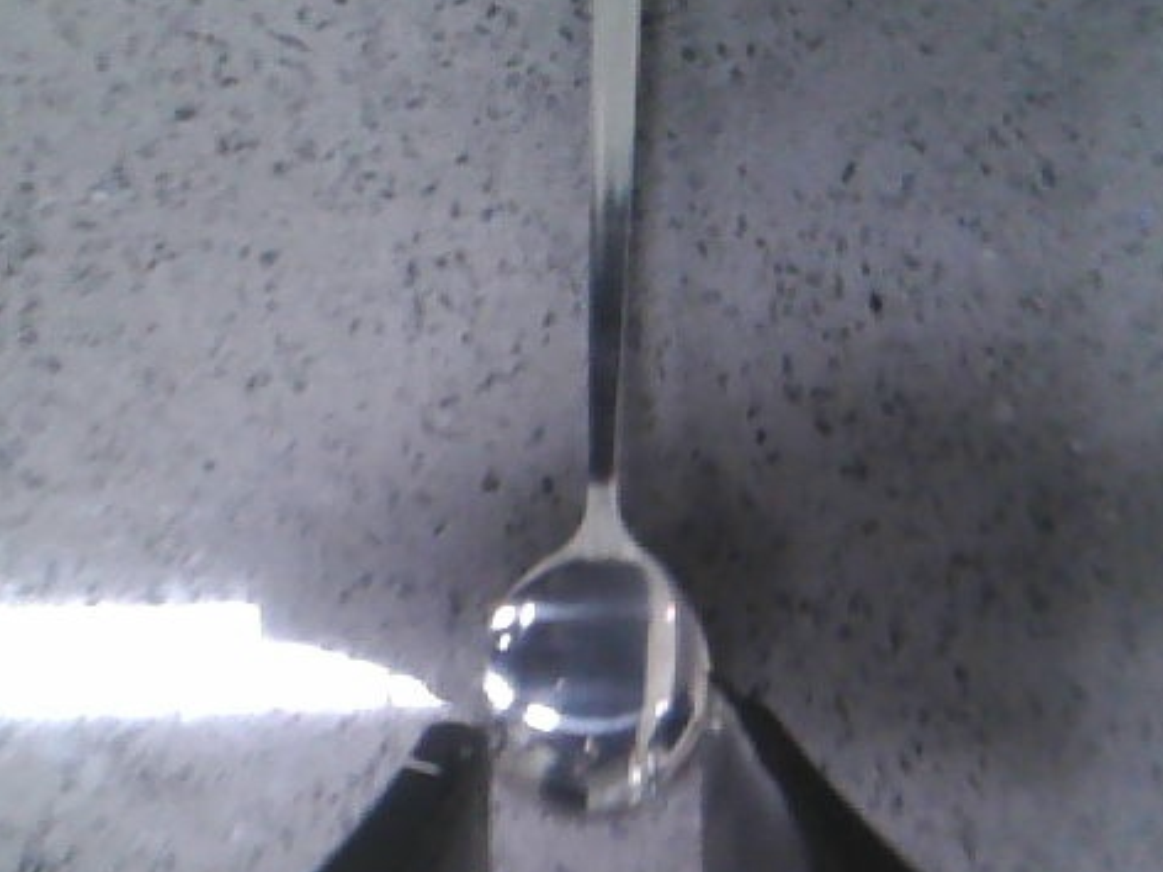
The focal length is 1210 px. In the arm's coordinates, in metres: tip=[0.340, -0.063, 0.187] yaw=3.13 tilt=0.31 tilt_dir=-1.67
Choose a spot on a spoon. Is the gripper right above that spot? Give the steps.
Spoon: pixel (597, 676)
Spot straight below the gripper: (593, 660)
Offset right in the picture ≈ 0.000 m
Offset up in the picture ≈ -0.002 m
Picture right, in the arm's axes = (cos(yaw), sin(yaw)) = (cos(3.13), sin(3.13)) = (-1.000, 0.012)
Picture up, in the arm's axes = (-sin(yaw), cos(yaw)) = (-0.012, -1.000)
Move = offset right × picture right + offset up × picture up = 0.000 × (-1.000, 0.012) + (-0.002) × (-0.012, -1.000) = (0.000, 0.002) m
New position = tip + move = (0.340, -0.063) + (0.000, 0.002) = (0.340, -0.061) m
Length of the move = √(0.000² + 0.002²) = 0.002 m
Lined up (within 0.02 m)? 0.002 < 0.02, so yes
